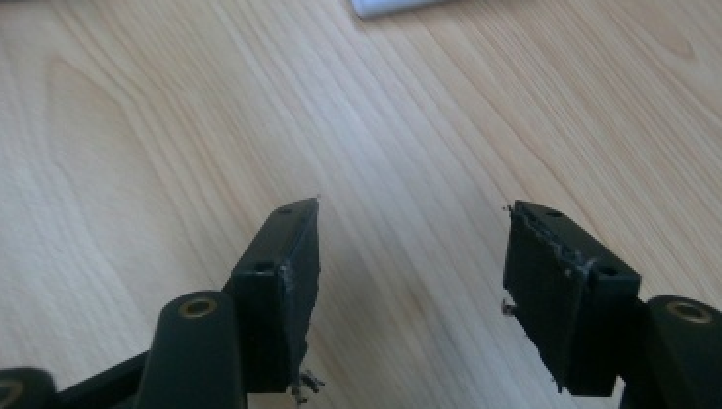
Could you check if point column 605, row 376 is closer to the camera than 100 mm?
Yes
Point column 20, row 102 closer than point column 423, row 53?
Yes
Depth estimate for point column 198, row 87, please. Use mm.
It's roughly 138 mm from the lens.
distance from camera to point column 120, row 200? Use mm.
Close to 124 mm.
